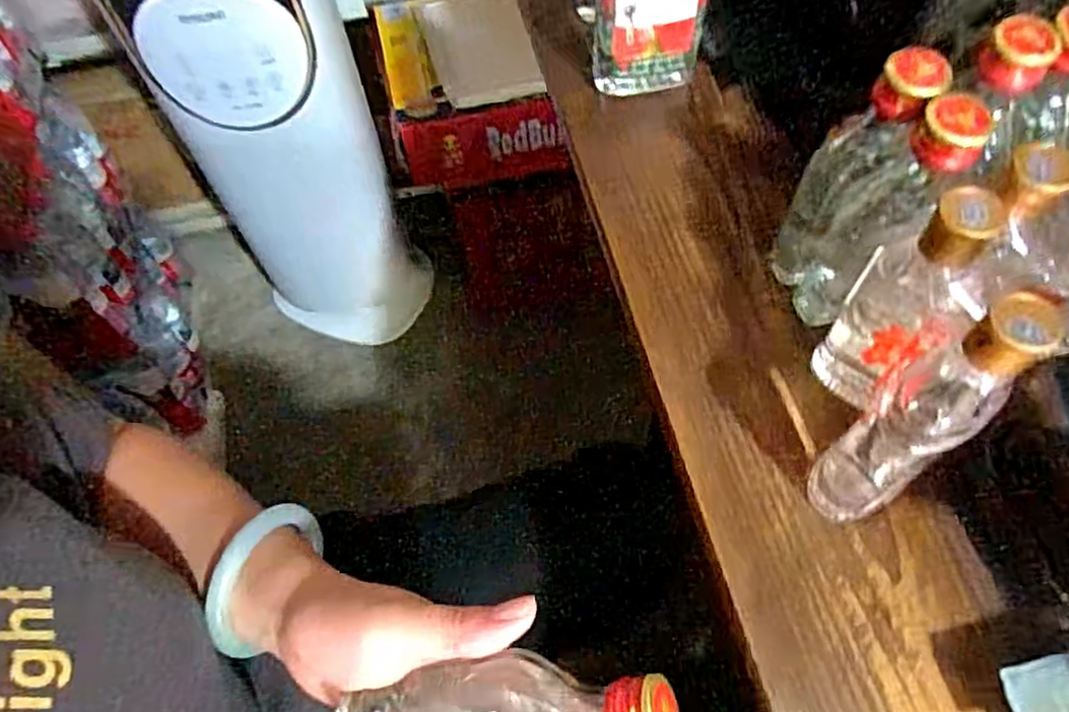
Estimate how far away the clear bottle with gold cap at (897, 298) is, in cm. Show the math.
Edges: (817, 379), (1007, 215)
True size ≈ 11.7 cm
Size in pixels = sqrt((1007 - 817)^2 + (379 - 215)^2) = 251 px
Focal length ≈ 700 px
Distance from the camera = focal length * true size / size in pixels = 700 * 11.7 / 251 = 32.6 cm
